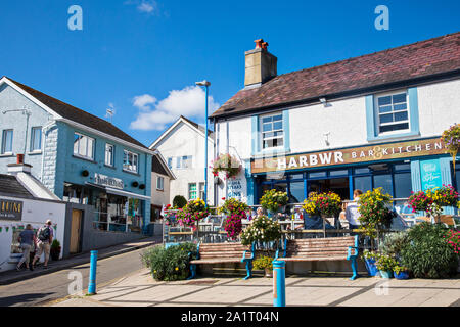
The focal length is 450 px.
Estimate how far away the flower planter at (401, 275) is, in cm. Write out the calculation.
Opposite edges: (393, 275), (408, 275)
Physical span: about 33.6 cm
Span in pixels = 408 - 393 = 15 px
Depth = focal length * physical span / span in pixels = 450 * 33.6 / 15 = 1008.0 cm
